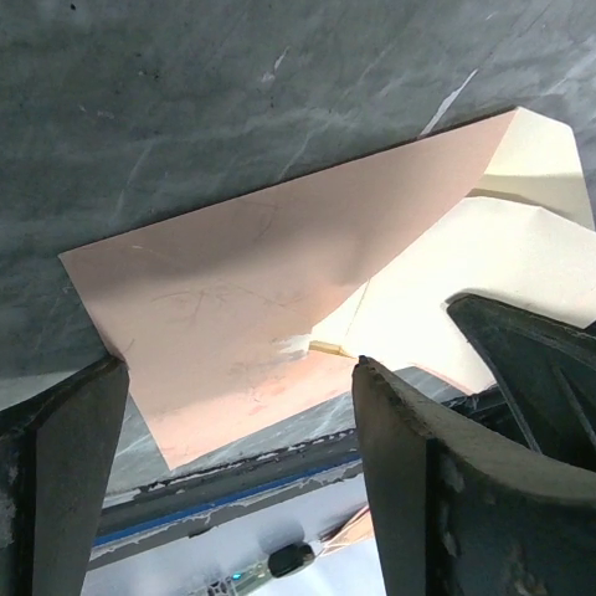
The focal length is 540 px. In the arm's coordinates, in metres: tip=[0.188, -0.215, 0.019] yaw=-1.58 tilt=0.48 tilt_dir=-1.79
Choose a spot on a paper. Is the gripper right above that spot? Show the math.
Paper: at (209, 288)
Going straight down, the gripper lands at: (215, 327)
Error right in the image ≈ -0.001 m
Error up in the image ≈ 0.020 m
Image right, in the arm's axes = (cos(yaw), sin(yaw)) = (cos(-1.58), sin(-1.58)) = (-0.009, -1.000)
Image up, in the arm's axes = (-sin(yaw), cos(yaw)) = (1.000, -0.009)
Move = error right * image right + error up * image up = -0.001 * (-0.009, -1.000) + 0.020 * (1.000, -0.009) = (0.020, 0.001) m
New position = tip + move = (0.188, -0.215) + (0.020, 0.001) = (0.208, -0.214) m
Distance to move = sqrt(0.020^2 + 0.001^2) = 0.02002 m
Lined up (within 0.02 m)? 0.02002 >= 0.02, so no
